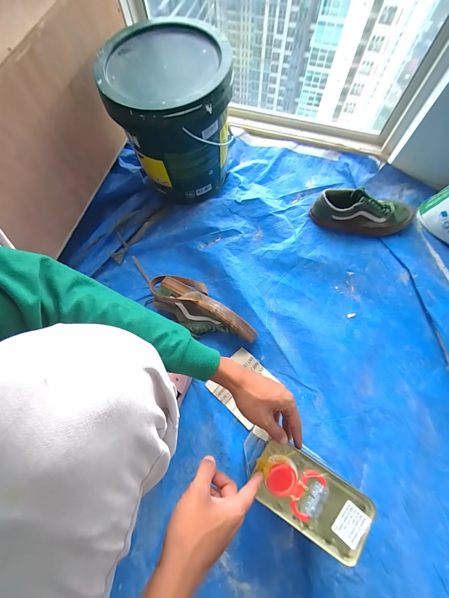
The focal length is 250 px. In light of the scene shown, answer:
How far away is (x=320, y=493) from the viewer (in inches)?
14.39

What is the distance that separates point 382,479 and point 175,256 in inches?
29.90

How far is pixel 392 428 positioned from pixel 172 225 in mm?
799

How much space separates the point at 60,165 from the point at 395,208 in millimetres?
888

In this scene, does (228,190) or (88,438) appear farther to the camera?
(228,190)

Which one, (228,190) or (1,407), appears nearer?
(1,407)

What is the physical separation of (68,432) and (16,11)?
940 millimetres

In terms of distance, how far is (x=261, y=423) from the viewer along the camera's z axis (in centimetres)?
35.5

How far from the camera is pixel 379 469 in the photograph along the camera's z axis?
0.574 metres

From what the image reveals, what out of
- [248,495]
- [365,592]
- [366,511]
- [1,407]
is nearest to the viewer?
[1,407]

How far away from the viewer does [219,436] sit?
0.601 m

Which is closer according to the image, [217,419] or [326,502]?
[326,502]

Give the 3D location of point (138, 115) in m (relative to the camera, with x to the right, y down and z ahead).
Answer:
(-0.179, -0.382, 0.527)

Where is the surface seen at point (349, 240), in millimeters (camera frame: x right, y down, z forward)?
(372, -174, 758)

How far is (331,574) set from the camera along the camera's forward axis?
0.524 meters

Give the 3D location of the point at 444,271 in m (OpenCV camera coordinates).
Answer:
(0.630, -0.078, 0.728)

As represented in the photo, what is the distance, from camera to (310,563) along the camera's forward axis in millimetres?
535

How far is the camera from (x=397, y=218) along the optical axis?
738 mm

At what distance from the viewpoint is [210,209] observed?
2.549ft

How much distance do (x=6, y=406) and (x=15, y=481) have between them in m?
0.037

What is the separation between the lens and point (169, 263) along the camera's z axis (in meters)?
0.772

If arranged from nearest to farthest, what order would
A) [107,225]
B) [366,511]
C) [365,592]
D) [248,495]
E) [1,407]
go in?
[1,407]
[248,495]
[366,511]
[365,592]
[107,225]

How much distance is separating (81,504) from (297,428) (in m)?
0.314
